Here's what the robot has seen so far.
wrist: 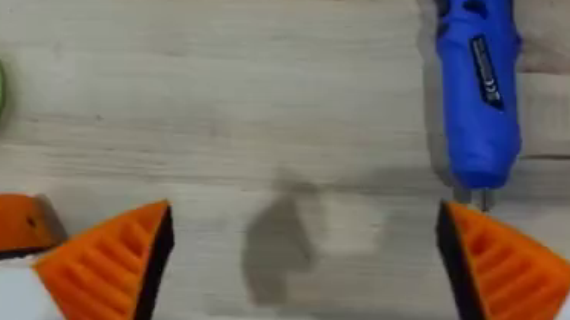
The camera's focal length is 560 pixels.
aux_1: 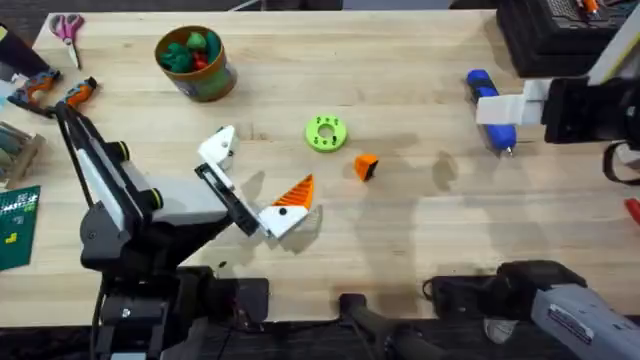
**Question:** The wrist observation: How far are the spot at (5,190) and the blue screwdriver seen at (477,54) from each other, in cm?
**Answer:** 33.5

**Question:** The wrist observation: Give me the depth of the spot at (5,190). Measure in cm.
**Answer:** 40.3

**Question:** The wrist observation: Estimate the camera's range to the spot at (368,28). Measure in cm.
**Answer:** 40.0

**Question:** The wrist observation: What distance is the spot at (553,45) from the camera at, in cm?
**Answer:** 39.2

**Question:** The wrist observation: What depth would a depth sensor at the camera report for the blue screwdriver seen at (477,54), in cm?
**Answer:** 35.1

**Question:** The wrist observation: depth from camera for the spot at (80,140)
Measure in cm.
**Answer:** 40.4

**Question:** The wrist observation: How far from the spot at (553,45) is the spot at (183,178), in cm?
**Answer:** 27.7

